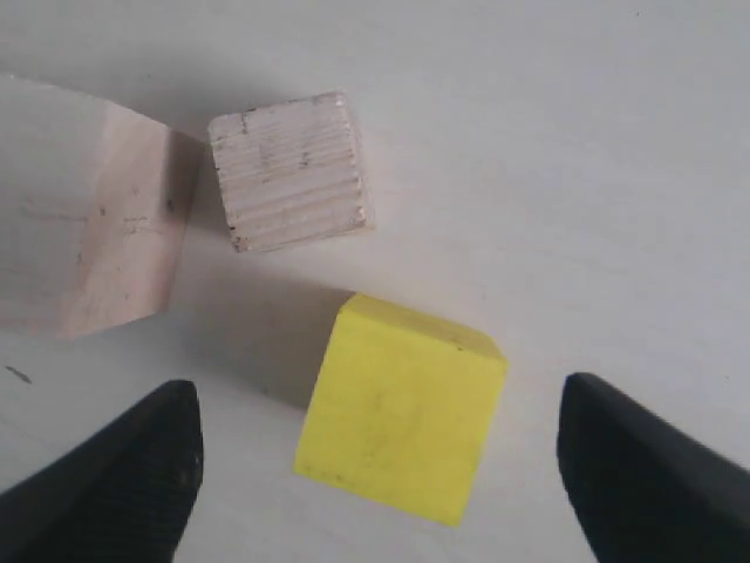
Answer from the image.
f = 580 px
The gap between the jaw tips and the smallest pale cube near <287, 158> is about 0.114 metres.
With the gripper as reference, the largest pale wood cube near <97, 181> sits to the left.
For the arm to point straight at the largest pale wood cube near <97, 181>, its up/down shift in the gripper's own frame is 0.032 metres up.
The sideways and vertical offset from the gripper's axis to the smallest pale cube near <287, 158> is 0.031 metres left and 0.035 metres up.
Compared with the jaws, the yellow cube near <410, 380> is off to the right.
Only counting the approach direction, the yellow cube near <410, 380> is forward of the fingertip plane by 0.066 metres.
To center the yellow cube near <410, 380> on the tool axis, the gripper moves 0.012 metres right and 0.033 metres down.
